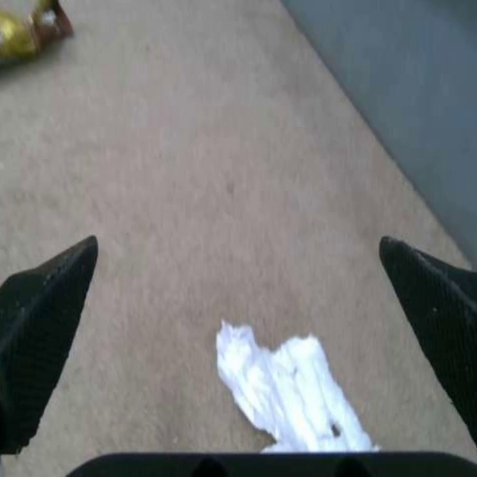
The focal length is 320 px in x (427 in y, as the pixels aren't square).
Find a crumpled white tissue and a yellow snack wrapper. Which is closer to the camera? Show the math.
Crumpled white tissue: at (290, 391), depth ~ 24.7 cm
Yellow snack wrapper: at (1, 33), depth ~ 39.2 cm
Comparison: 24.7 < 39.2
Answer: crumpled white tissue
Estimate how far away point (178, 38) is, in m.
0.498
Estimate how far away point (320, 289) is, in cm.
30.4
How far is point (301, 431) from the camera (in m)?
0.233
